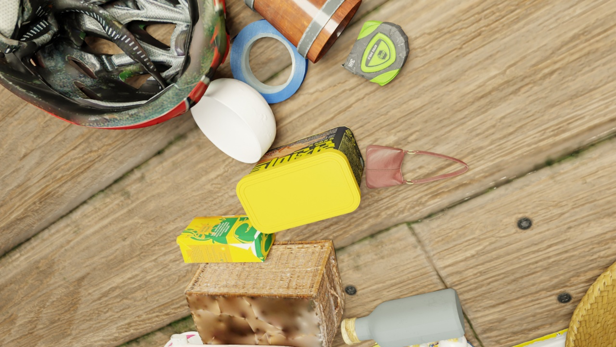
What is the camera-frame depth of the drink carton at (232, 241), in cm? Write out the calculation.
Edges: (176, 240), (275, 238)
Physical size across the view ≈ 13.6 cm
Apparent size = √((275 - 176)² + (240 - 238)²) = 99 px
Focal length ≈ 440 px
Depth = focal length · physical size / apparent size = 440 · 13.6 / 99 = 60.4 cm
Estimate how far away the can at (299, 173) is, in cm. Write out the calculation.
Edges: (241, 204), (364, 163)
Physical size across the view ≈ 15.3 cm
Apparent size = √((364 - 241)² + (204 - 163)²) = 130 px
Depth = focal length · physical size / apparent size = 440 · 15.3 / 130 = 51.8 cm
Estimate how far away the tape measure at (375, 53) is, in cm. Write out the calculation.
Edges: (394, 23), (365, 79)
Physical size across the view ≈ 6.8 cm
Apparent size = √((394 - 365)² + (79 - 23)²) = 63 px
Depth = focal length · physical size / apparent size = 440 · 6.8 / 63 = 47.5 cm
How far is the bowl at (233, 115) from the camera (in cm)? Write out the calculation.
Edges: (203, 94), (271, 145)
Physical size across the view ≈ 9.9 cm
Apparent size = √((271 - 203)² + (145 - 94)²) = 85 px
Depth = focal length · physical size / apparent size = 440 · 9.9 / 85 = 51.2 cm
